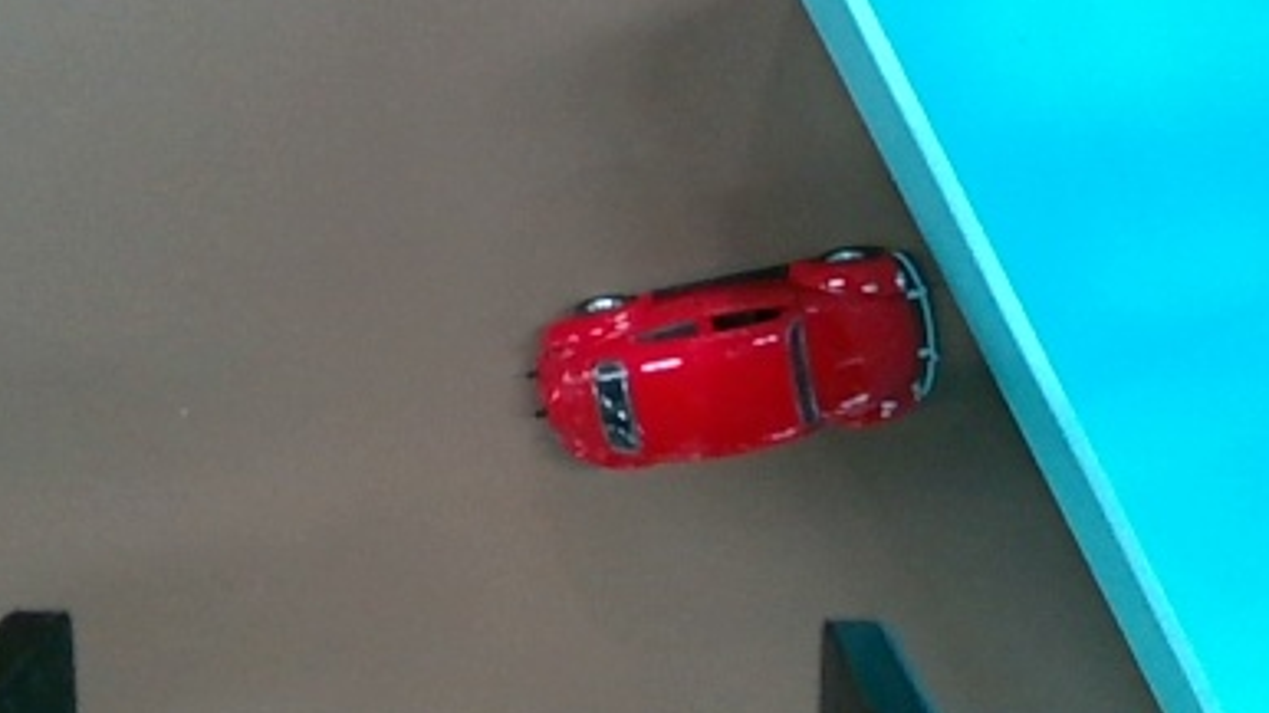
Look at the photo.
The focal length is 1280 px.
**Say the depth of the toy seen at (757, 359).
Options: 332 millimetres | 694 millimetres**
332 millimetres

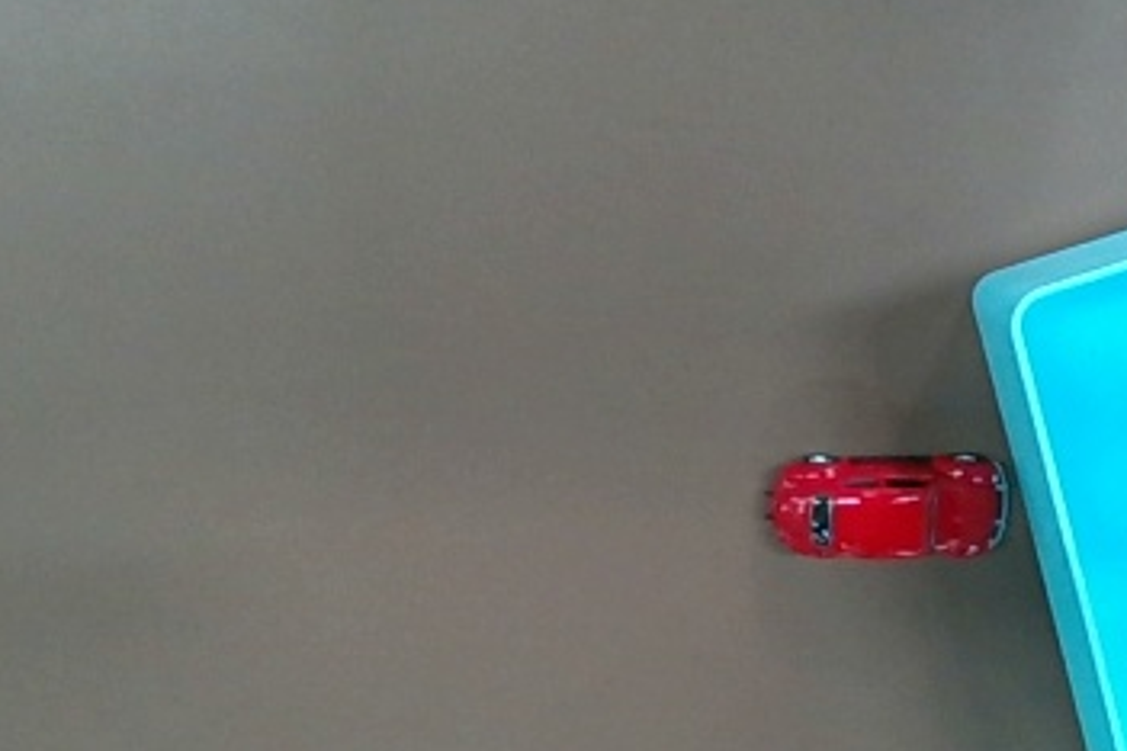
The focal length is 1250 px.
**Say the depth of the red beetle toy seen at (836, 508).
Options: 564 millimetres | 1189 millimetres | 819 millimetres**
564 millimetres

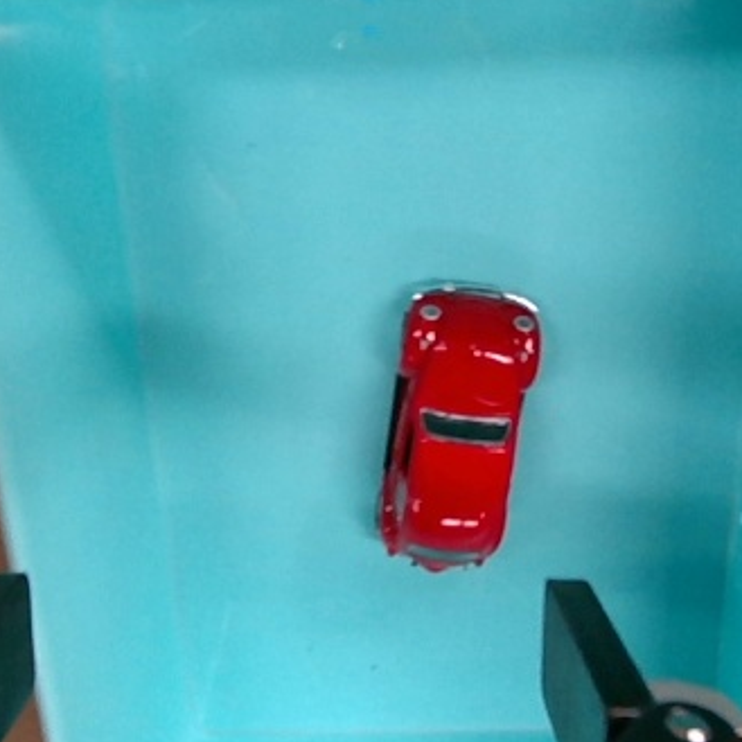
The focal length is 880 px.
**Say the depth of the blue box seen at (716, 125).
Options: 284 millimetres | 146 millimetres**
284 millimetres

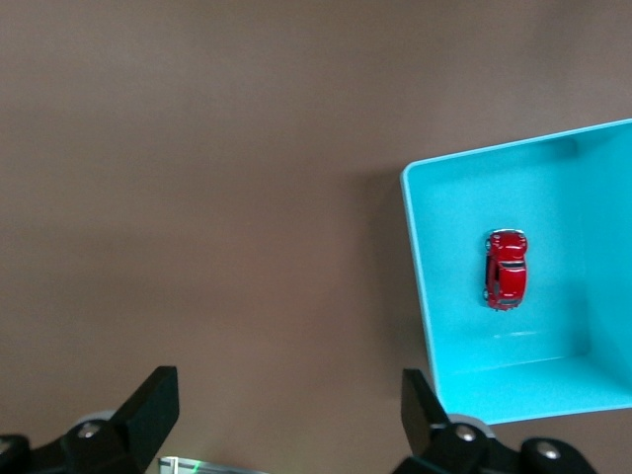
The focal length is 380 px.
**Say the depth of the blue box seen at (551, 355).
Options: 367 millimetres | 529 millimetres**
529 millimetres

